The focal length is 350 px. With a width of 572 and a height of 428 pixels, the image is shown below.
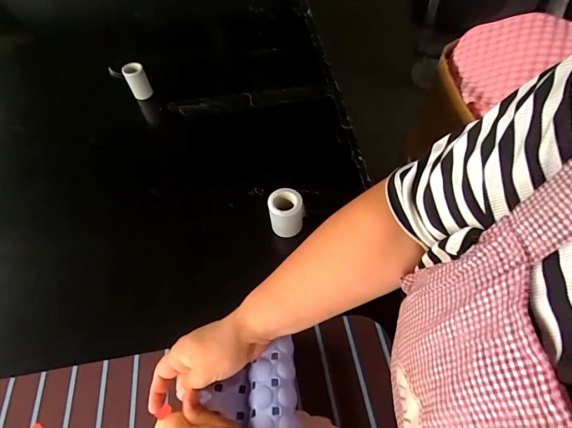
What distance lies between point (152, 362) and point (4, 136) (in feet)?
2.011

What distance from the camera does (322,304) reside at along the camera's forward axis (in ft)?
1.211

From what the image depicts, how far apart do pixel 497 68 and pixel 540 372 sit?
1.155 metres

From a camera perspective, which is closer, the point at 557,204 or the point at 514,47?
the point at 557,204

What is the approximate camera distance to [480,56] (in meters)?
1.139

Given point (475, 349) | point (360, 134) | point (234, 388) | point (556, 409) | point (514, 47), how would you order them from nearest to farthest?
1. point (556, 409)
2. point (475, 349)
3. point (234, 388)
4. point (514, 47)
5. point (360, 134)

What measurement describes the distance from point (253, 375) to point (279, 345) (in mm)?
44

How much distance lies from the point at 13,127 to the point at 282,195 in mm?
636

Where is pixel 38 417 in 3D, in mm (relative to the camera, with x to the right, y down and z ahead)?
(-305, 250, 432)

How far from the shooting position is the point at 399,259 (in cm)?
34.8

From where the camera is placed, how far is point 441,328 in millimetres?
238

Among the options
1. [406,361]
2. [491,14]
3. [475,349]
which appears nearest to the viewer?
[475,349]

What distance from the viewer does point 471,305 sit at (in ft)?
0.721

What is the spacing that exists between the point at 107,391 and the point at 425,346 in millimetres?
396

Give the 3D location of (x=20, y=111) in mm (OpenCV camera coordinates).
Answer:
(-584, -227, 768)

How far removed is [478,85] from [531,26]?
20.8 centimetres

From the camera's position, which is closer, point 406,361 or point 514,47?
point 406,361

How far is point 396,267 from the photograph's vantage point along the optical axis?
35.1 centimetres

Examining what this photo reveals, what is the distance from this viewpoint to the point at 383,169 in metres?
1.564

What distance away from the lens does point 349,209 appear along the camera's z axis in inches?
14.62

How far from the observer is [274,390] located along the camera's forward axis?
1.270 feet

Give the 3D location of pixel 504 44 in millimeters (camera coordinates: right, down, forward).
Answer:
(676, -525, 1083)

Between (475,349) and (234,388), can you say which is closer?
(475,349)
